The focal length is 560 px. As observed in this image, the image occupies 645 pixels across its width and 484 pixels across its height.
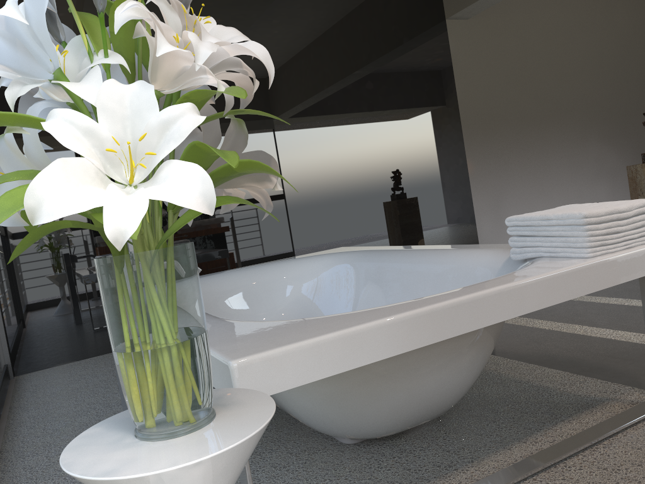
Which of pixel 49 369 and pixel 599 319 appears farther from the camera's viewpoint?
pixel 49 369

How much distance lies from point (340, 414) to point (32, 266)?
2871 millimetres

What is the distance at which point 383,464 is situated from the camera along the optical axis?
1611mm

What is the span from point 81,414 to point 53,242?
5.13ft

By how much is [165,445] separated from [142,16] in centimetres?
56

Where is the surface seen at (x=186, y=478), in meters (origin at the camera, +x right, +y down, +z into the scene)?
(-0.17, 0.30, 0.70)

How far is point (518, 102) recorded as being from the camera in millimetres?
5651

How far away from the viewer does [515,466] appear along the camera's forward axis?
1443mm

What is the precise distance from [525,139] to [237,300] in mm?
4000

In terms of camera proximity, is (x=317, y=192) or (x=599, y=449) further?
(x=317, y=192)

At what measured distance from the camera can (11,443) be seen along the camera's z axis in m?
2.32

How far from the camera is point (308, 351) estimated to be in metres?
1.11

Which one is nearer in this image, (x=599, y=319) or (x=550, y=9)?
(x=599, y=319)

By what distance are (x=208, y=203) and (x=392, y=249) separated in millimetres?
2083

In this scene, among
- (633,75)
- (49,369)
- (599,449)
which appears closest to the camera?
(599,449)

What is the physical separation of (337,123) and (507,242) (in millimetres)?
2145

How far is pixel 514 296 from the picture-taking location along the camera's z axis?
1355 millimetres

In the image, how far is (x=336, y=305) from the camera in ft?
9.40

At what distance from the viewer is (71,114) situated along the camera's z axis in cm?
63

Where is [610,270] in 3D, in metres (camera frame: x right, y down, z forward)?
(0.78, 0.09, 1.51)

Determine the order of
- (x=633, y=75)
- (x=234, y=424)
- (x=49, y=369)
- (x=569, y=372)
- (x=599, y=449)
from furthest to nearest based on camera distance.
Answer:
(x=633, y=75) > (x=49, y=369) > (x=569, y=372) > (x=599, y=449) > (x=234, y=424)

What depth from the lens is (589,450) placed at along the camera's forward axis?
1.50 metres

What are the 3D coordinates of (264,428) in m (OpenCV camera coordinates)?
(-0.08, 0.27, 0.78)
